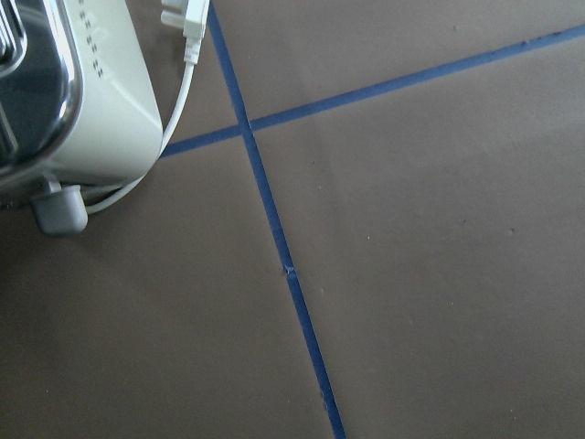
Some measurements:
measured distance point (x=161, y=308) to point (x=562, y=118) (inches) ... 15.8
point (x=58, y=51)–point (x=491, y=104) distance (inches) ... 13.5
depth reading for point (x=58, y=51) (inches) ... 7.6
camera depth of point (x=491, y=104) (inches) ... 15.1
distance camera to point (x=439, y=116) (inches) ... 15.0
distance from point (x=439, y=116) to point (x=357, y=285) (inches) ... 6.6
